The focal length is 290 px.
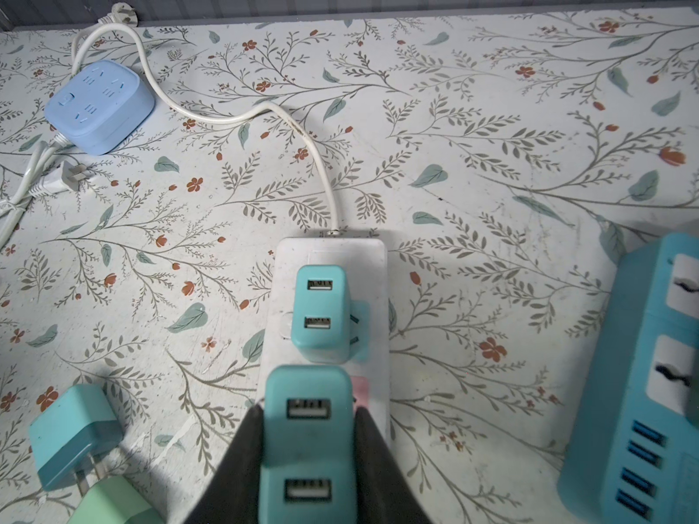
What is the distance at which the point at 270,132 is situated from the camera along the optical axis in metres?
0.287

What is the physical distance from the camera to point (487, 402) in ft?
0.643

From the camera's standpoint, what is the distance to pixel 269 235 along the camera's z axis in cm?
24.4

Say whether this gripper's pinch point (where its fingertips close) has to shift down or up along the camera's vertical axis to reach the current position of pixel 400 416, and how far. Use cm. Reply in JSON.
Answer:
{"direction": "down", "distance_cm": 4.3}

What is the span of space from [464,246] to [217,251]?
0.199 m

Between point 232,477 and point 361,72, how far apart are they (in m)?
0.342

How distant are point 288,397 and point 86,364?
0.231 meters

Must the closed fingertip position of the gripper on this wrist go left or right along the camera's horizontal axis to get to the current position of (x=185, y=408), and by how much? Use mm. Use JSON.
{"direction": "left", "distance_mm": 102}

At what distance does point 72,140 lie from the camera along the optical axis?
0.271 metres

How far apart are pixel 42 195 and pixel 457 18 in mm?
479

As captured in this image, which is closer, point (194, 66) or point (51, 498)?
point (51, 498)

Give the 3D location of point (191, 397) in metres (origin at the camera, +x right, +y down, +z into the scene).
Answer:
(-0.114, 0.091, 0.199)

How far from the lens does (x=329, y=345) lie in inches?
5.38

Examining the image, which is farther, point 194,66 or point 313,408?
point 194,66

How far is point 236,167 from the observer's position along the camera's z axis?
27.3 centimetres

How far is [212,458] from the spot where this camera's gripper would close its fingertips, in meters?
0.140

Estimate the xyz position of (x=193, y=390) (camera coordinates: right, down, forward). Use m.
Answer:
(-0.113, 0.087, 0.200)

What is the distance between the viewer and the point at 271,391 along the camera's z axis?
83 millimetres

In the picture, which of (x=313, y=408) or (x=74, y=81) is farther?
(x=74, y=81)

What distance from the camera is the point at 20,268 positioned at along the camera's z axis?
0.789ft

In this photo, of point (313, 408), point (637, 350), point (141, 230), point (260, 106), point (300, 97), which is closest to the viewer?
point (313, 408)

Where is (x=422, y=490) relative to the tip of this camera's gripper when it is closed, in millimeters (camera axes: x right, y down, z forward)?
(55, 75, 85)

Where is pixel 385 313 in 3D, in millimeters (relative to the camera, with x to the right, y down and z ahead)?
(20, 30, 187)

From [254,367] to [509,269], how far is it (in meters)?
0.194

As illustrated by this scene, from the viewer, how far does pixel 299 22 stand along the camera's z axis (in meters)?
0.350

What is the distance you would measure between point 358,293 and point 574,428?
14.0cm

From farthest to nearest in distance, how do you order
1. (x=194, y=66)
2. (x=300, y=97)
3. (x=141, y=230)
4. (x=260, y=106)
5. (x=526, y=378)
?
(x=194, y=66) → (x=300, y=97) → (x=260, y=106) → (x=141, y=230) → (x=526, y=378)
